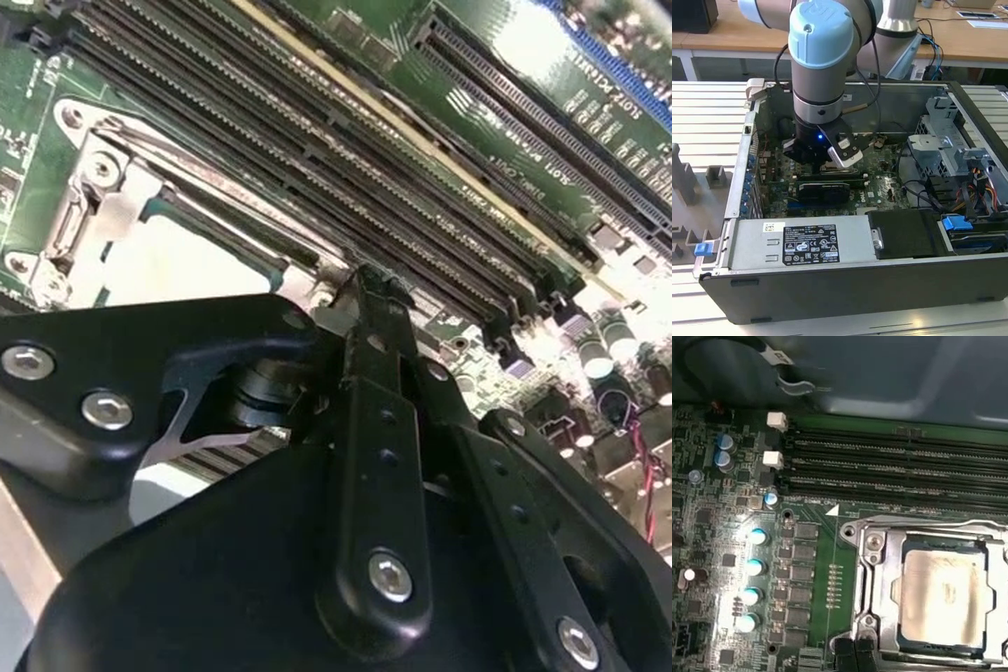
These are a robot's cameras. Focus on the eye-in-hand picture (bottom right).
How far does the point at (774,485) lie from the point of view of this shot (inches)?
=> 6.6 in
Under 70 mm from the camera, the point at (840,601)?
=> no
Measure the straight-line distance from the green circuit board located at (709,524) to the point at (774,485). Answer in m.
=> 0.042 m
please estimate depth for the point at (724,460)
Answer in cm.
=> 17.6 cm
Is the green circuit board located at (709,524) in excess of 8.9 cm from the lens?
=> yes
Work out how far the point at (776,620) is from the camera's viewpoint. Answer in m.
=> 0.168 m
